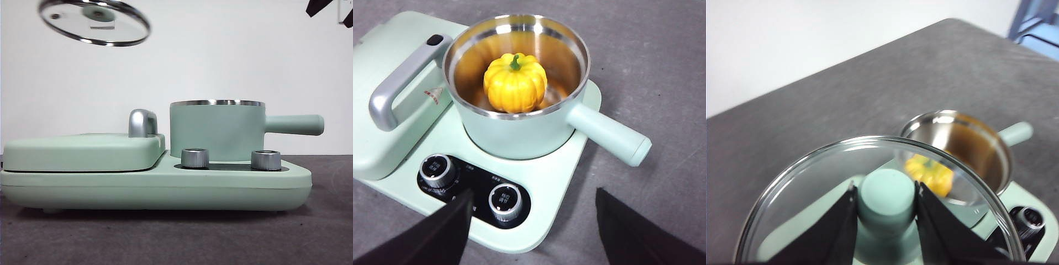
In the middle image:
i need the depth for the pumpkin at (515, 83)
~32.0 centimetres
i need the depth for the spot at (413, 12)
~44.1 centimetres
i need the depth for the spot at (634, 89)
~44.9 centimetres
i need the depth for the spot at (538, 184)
~30.1 centimetres
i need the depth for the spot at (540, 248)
~31.4 centimetres
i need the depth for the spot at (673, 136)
~39.4 centimetres
